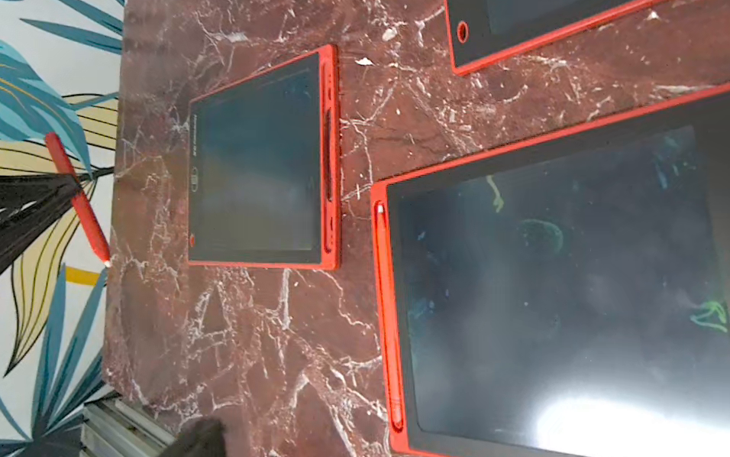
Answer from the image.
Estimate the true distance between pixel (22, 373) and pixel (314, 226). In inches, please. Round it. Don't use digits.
twenty inches
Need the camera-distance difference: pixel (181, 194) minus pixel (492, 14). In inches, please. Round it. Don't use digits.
twelve inches
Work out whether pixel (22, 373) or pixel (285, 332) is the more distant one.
pixel (22, 373)
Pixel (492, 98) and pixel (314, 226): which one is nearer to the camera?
pixel (492, 98)
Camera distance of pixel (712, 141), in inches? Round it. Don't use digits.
seven inches
